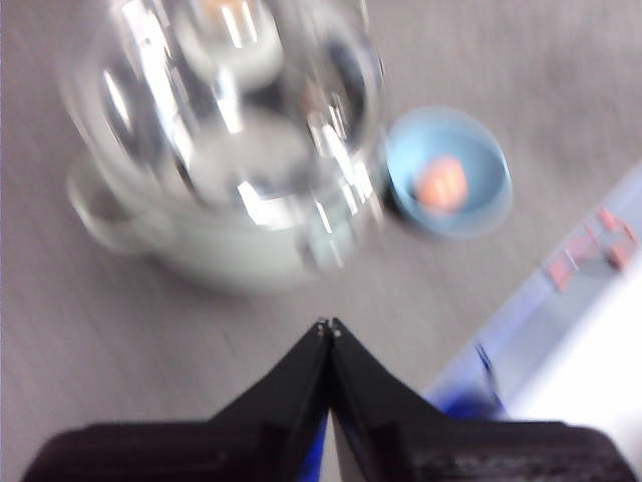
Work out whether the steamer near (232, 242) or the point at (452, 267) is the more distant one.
the point at (452, 267)
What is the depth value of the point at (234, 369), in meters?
0.400 m
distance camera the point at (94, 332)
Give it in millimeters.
402 mm
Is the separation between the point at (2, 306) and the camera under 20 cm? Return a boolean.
false
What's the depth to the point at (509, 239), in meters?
0.476 m
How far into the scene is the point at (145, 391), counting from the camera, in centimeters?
38.6 cm
